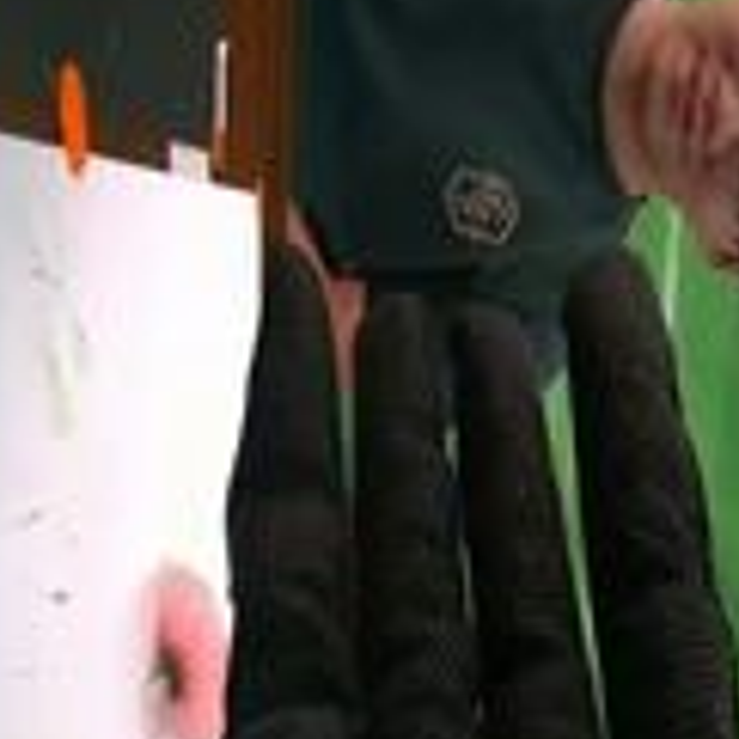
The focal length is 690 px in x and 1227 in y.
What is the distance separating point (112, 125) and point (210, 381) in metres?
0.108

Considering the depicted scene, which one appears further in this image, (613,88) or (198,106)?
(613,88)

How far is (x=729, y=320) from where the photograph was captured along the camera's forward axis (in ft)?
4.052

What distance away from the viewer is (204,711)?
307 millimetres

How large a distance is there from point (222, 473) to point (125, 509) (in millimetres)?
98

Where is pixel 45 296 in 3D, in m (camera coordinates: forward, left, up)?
(0.234, 0.099, 0.012)

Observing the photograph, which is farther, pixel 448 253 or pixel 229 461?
pixel 448 253

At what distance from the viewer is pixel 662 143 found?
0.676 meters

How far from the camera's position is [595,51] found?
2.403 ft

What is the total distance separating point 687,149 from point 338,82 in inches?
14.48

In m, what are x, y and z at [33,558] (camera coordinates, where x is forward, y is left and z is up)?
(0.230, 0.103, -0.034)

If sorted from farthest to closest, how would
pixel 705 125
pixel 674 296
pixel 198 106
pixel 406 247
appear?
pixel 674 296
pixel 406 247
pixel 705 125
pixel 198 106

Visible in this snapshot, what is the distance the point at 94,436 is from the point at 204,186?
109mm

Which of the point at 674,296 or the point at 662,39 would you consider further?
the point at 674,296

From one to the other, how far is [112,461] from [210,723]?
0.079 metres

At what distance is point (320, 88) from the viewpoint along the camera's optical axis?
0.788 meters

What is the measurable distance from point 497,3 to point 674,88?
0.194 meters

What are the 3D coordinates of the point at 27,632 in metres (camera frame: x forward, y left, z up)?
(0.227, 0.104, -0.046)

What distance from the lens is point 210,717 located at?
0.307 meters

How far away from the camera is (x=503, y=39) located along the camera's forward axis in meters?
0.747

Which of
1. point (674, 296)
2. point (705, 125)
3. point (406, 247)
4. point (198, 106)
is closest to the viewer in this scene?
point (198, 106)

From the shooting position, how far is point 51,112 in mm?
234

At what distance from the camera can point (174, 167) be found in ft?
1.044
